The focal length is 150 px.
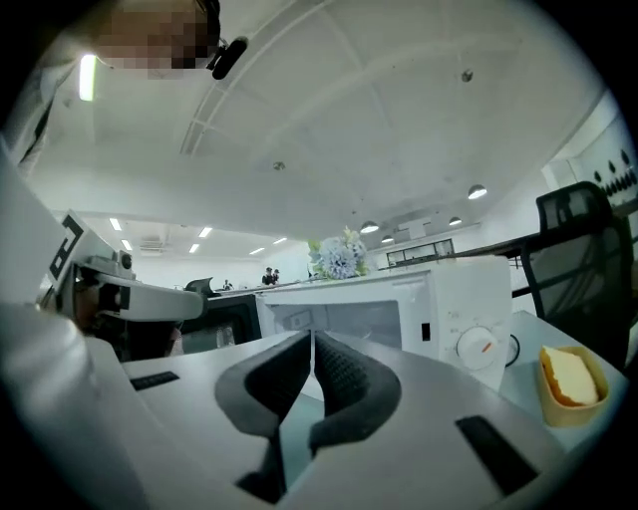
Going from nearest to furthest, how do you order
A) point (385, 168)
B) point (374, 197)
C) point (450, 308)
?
point (450, 308) → point (385, 168) → point (374, 197)

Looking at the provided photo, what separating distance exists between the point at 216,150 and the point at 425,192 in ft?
17.699

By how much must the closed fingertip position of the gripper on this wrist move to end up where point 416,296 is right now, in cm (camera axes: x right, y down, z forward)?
(11.7, -0.6, 4.3)

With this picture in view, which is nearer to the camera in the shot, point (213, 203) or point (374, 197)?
point (213, 203)

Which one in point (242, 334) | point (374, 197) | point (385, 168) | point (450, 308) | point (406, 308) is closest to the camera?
point (450, 308)

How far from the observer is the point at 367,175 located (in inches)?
132.59

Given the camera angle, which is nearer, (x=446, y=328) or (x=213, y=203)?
(x=446, y=328)

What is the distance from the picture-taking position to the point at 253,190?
273.0 cm

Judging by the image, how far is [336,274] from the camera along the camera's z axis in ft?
0.825

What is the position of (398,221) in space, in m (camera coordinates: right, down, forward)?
(3.154, -1.310, 5.465)

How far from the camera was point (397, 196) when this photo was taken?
162.96 inches

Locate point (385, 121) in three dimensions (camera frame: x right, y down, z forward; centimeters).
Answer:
(119.5, -239.3, 202.7)

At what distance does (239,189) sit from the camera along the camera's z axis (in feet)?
8.264

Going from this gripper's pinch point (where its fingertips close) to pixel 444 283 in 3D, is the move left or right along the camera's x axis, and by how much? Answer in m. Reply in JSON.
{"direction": "right", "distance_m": 0.127}

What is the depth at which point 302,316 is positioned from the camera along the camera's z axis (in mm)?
452

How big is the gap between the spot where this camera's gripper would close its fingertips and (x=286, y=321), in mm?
326

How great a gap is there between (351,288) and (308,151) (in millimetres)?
3170

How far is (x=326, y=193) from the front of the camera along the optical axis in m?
3.860

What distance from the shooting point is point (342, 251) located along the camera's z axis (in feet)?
0.827

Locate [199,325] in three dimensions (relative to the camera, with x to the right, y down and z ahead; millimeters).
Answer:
(-219, 131, 221)

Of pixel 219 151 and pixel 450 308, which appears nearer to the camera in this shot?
pixel 450 308

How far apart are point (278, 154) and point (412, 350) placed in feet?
10.729

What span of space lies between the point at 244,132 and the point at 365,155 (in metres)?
2.392

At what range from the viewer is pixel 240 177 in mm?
2523

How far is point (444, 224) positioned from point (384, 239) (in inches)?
99.65

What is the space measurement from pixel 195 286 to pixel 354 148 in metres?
3.395

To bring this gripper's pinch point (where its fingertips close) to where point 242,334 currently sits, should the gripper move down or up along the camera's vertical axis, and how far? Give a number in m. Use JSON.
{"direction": "down", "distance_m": 0.119}
